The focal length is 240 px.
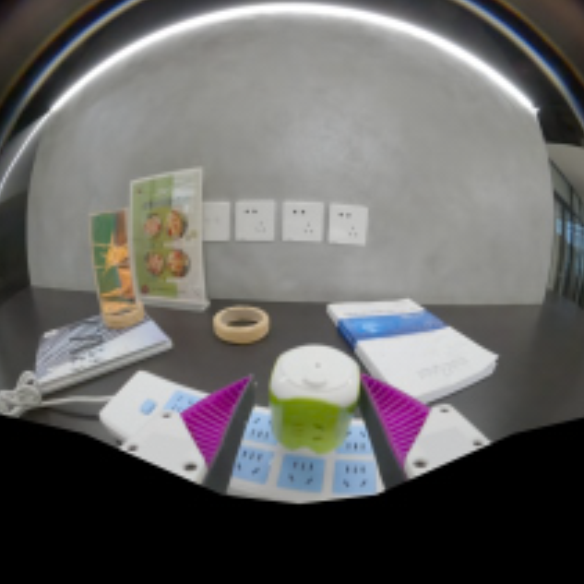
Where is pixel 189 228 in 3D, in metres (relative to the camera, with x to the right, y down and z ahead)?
(-0.216, -0.132, 0.466)

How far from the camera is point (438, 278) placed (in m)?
0.548

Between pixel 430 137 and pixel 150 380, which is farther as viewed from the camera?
pixel 430 137

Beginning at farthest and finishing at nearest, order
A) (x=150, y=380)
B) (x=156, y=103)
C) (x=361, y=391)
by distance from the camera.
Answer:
(x=156, y=103) > (x=150, y=380) > (x=361, y=391)

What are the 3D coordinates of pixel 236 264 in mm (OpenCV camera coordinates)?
(-127, -63, 544)

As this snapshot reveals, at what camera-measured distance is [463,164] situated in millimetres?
450

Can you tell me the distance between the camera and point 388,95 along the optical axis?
40.6 centimetres

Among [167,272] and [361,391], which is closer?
[361,391]

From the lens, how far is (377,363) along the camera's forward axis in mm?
311

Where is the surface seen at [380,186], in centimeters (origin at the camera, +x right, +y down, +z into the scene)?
(19.8, -23.6, 48.3)

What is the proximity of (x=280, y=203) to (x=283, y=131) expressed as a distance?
16.9 centimetres

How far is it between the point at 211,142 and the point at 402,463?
1.984 feet

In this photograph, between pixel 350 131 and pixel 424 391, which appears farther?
pixel 350 131

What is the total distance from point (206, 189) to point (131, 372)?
408 mm

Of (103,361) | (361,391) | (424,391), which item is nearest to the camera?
(361,391)

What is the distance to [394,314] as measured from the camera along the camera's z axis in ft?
1.526

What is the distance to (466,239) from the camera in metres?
0.513

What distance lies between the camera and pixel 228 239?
1.717 ft

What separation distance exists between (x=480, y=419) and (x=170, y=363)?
1.452 feet

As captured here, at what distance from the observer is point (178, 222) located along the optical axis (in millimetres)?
464

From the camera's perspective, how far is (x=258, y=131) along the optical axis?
1.469ft

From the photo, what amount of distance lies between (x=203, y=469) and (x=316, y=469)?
0.429 feet

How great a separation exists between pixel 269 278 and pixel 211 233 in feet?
0.554
